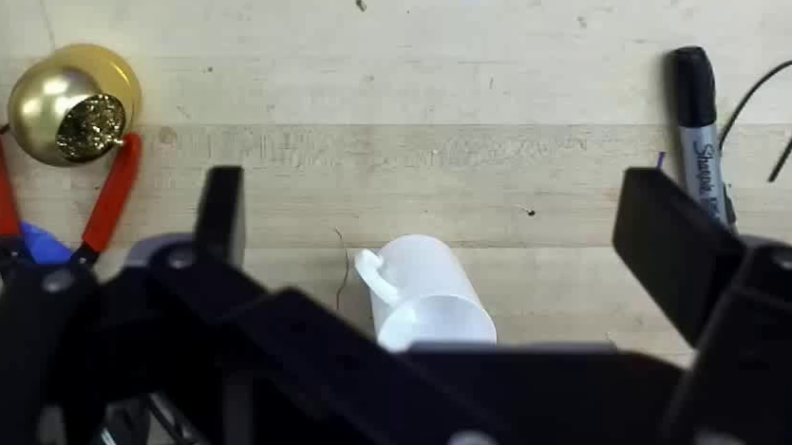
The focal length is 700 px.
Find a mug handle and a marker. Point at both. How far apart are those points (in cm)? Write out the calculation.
Mug handle: at (367, 260), depth ≈ 43.3 cm
Marker: at (692, 78), depth ≈ 44.3 cm
Gap in the image plane ≈ 23.7 cm
Depth gap = 44.3 - 43.3 = 1.0 cm
Distance = sqrt(gap in the image plane^2 + depth gap^2) = sqrt(23.7^2 + 1.0^2) = 23.7 cm
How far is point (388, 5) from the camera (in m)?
0.442
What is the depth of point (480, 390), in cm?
8.8
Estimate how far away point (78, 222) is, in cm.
48.4
